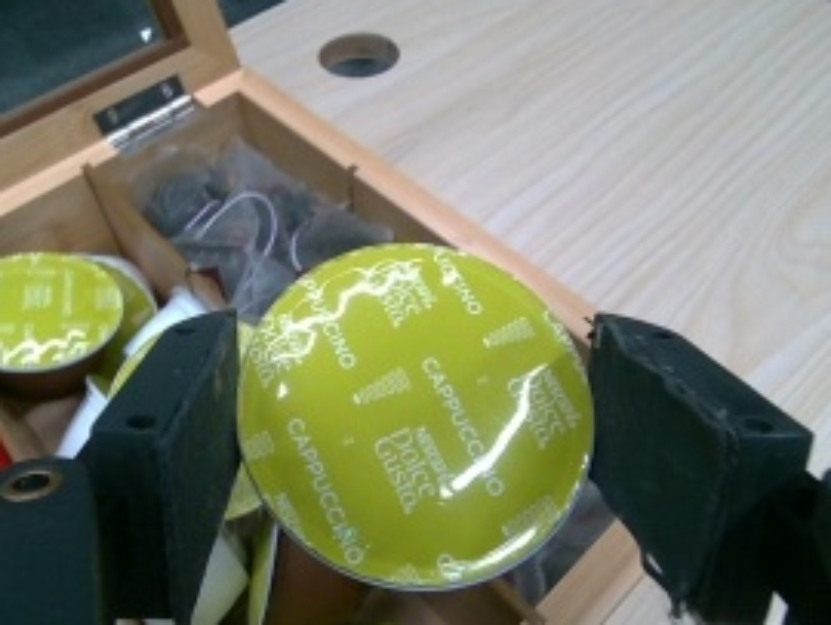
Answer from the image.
Prompt: Give an estimate of the distance between the yellow-green foil lid at pixel <417, 398> and the box at pixel <13, 189>.
Response: 0.215 m

Prompt: Which is closer to where the photo was taken from, the yellow-green foil lid at pixel <417, 398> or the box?
Response: the yellow-green foil lid

Prompt: How wide must the gripper open to fit around the yellow-green foil lid at pixel <417, 398>?
Response: 0.045 m

